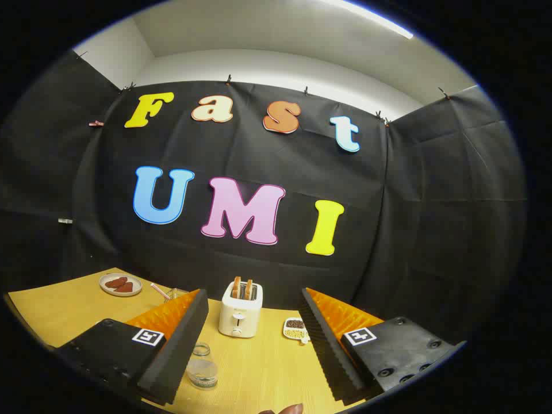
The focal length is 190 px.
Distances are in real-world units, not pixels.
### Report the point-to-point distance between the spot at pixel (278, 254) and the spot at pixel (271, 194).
12.1 inches

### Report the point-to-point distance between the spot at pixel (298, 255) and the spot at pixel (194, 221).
19.8 inches

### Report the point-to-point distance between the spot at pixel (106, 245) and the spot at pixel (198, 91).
46.8 inches

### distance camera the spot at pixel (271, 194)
32.7 inches

